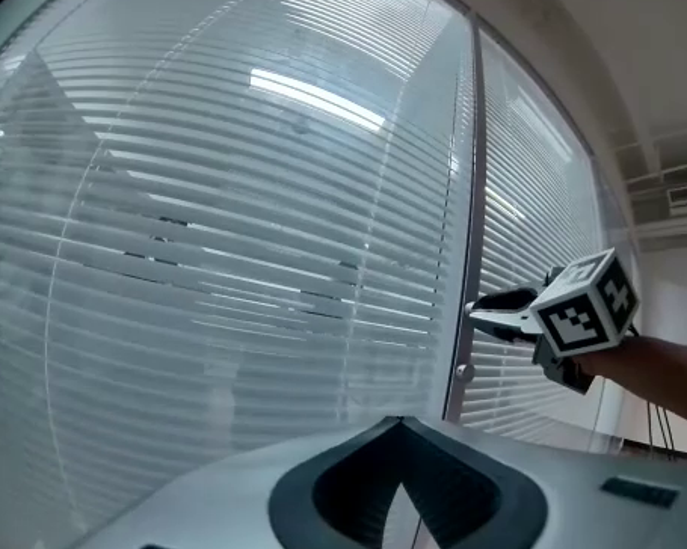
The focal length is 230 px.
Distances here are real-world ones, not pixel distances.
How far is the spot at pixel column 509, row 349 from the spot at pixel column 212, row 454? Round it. 50 centimeters
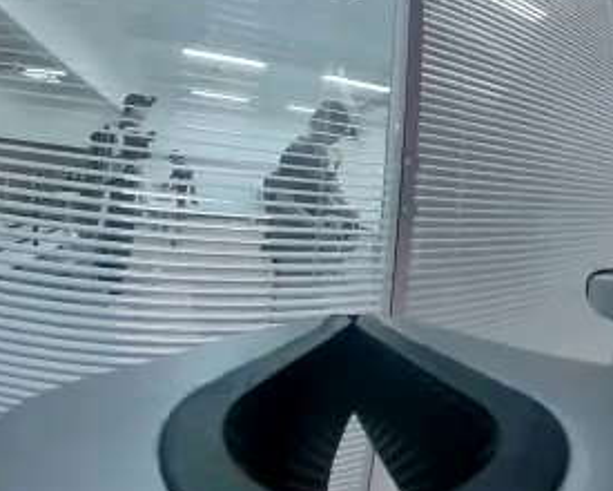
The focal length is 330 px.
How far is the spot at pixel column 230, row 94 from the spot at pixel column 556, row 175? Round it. 84 centimeters
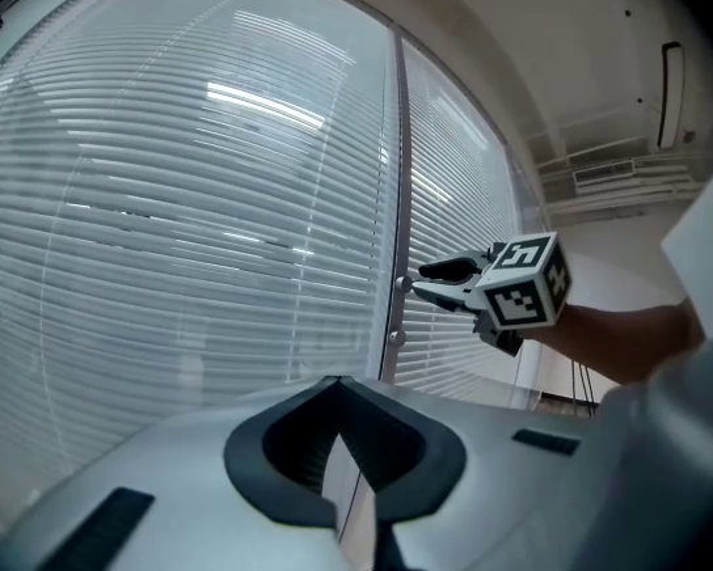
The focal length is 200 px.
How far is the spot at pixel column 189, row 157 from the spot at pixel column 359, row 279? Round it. 31 centimeters
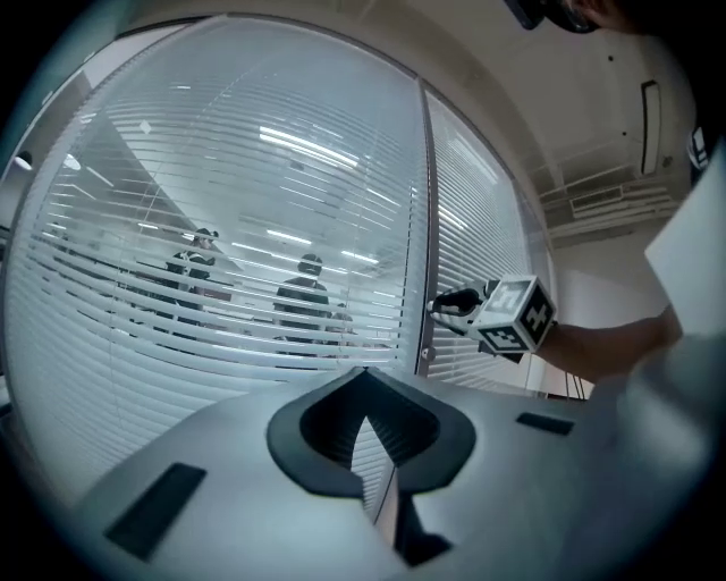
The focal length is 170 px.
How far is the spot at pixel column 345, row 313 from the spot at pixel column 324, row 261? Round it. 9 centimeters
